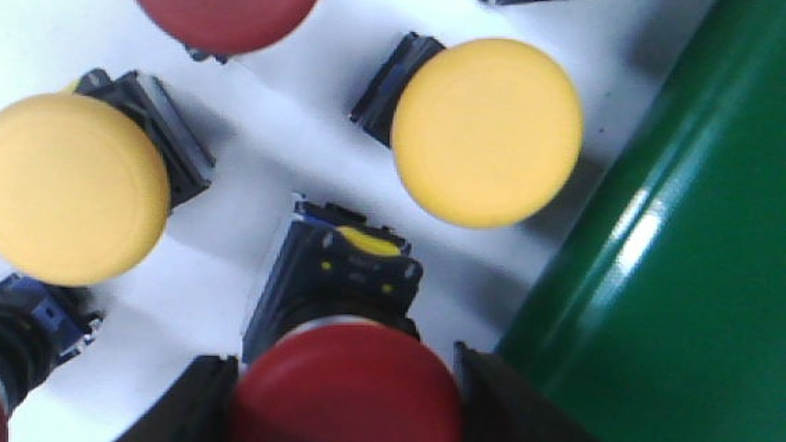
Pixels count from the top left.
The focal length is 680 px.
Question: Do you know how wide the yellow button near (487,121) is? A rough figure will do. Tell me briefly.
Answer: Best guess: 38 millimeters.

